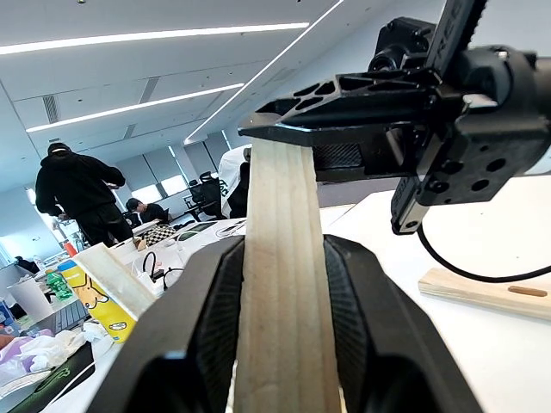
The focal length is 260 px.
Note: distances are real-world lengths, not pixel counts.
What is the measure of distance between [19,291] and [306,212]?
1.41 m

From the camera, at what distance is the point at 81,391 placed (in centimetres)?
45.5

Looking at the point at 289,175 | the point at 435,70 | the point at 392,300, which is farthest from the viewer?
the point at 435,70

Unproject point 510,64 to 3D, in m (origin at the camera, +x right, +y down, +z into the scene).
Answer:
(0.103, -0.073, 0.116)

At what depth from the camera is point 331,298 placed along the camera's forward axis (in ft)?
0.27

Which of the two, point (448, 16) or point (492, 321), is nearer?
point (448, 16)

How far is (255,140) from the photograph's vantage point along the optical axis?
0.12 metres

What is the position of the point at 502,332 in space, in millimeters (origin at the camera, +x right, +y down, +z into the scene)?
(218, 105, 256)

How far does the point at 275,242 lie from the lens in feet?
0.31

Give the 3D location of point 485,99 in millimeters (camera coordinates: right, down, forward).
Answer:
(94, -58, 119)

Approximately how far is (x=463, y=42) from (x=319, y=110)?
0.08 meters

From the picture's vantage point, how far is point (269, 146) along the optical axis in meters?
0.11

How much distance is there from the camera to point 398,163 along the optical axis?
0.14 m

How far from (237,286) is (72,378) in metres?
0.65

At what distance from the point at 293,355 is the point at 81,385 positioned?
59.6cm

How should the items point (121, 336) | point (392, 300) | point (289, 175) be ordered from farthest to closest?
1. point (121, 336)
2. point (289, 175)
3. point (392, 300)

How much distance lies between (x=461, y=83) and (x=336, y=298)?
12.2 cm

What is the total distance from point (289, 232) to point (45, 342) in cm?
79.7

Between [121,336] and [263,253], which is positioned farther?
[121,336]

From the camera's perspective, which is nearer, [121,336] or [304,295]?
[304,295]

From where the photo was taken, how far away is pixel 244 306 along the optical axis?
8.2 centimetres

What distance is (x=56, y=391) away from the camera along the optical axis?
0.48 metres

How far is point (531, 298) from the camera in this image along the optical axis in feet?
0.88
